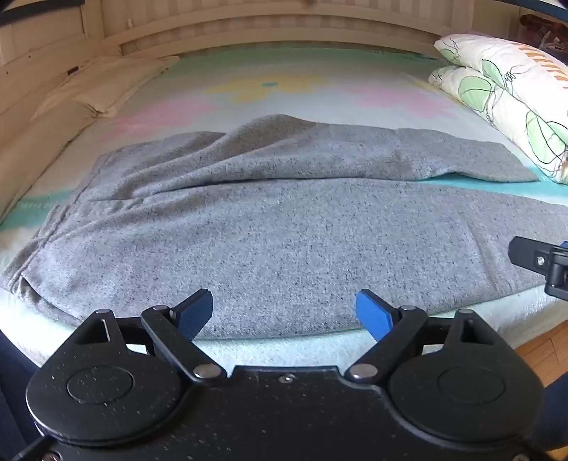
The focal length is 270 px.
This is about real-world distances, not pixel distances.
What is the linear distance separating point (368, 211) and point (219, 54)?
1.171 m

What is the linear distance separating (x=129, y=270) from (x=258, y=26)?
4.168 ft

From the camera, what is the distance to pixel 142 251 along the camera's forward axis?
0.792 feet

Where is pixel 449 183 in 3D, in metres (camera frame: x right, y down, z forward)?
(0.231, -0.079, 0.321)

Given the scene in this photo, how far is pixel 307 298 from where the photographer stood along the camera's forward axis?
8.42 inches

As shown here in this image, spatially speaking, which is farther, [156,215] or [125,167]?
[125,167]

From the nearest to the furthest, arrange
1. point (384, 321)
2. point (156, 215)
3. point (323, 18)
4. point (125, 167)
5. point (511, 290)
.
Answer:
point (384, 321), point (511, 290), point (156, 215), point (125, 167), point (323, 18)

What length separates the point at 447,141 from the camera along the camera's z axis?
398mm

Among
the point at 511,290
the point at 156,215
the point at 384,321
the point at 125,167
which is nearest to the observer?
the point at 384,321

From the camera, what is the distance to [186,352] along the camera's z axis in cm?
6.9

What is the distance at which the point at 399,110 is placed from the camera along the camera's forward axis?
522mm

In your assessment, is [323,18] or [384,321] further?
[323,18]

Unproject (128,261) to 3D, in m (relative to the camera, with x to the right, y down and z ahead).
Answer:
(-0.157, 0.023, 0.232)

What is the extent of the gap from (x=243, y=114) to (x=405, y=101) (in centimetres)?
41.4

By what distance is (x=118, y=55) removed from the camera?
87.0cm

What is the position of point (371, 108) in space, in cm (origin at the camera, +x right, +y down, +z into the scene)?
(19.0, -28.9, 52.1)

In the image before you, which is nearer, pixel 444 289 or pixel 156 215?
pixel 444 289

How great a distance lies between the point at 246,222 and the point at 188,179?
98 millimetres

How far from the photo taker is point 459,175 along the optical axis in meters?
0.334

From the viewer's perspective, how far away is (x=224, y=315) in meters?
0.202

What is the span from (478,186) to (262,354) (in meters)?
0.372

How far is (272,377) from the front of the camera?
0.062m

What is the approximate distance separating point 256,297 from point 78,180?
41.0 cm
